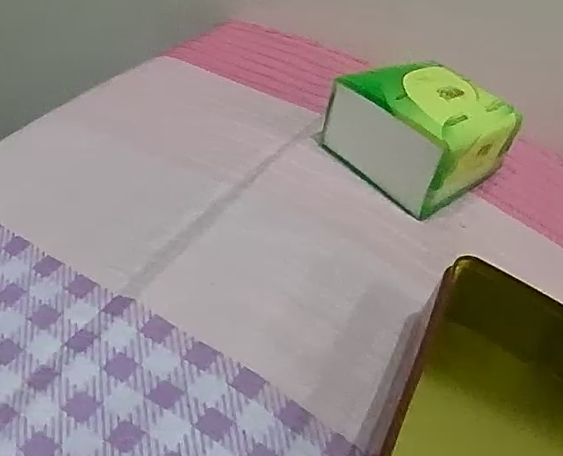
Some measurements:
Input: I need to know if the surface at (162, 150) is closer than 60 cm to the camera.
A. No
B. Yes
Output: B
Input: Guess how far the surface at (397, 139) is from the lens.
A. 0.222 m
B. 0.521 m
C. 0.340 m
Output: C
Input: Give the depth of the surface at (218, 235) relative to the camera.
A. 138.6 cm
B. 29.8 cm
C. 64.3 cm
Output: B
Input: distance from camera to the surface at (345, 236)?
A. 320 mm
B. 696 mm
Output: A
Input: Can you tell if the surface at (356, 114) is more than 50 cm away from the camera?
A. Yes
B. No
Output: B
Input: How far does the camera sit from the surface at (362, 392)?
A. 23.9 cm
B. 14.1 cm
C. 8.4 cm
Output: A
